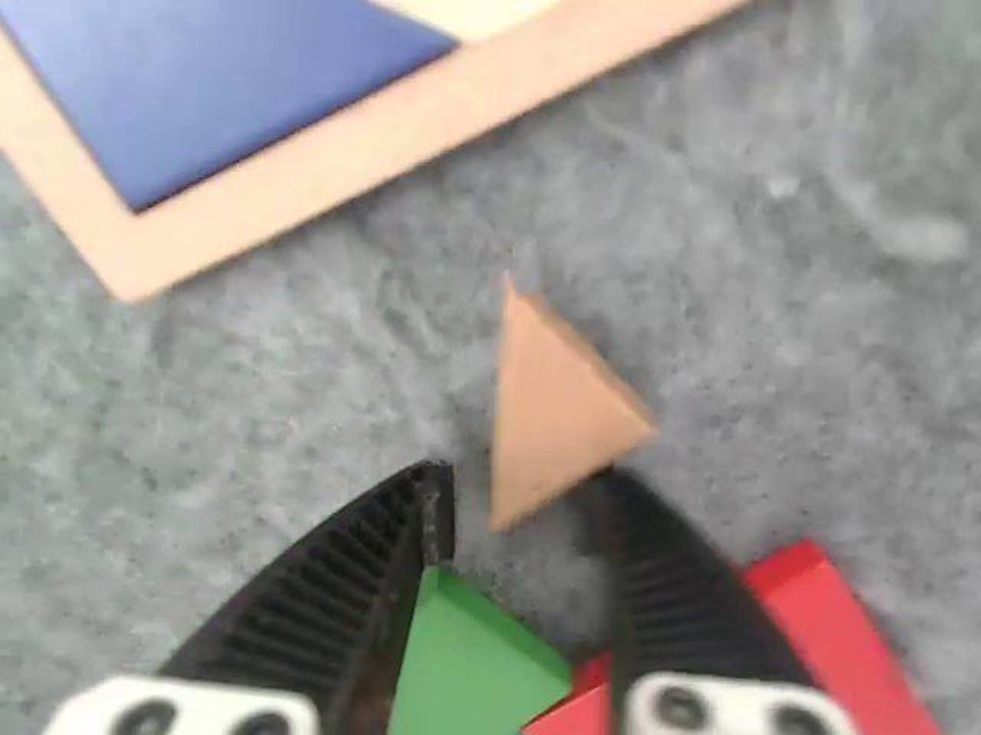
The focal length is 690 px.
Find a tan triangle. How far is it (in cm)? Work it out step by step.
Location: (557, 400)
Edges: (497, 400), (650, 411)
Size in pixels = √((650 − 497)² + (411 − 400)²) = 153 px
Physical size ≈ 2.7 cm
Distance = focal length × physical size / size in pixels = 690 × 2.7 / 153 = 12.2 cm
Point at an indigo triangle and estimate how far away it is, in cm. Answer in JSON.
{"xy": [213, 71], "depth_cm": 9.0}
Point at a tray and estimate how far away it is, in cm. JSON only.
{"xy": [383, 153], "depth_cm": 9.6}
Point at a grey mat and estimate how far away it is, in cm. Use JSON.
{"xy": [797, 230], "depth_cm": 11.2}
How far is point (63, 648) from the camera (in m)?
0.136
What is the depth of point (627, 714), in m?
0.075
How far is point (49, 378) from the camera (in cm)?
11.4
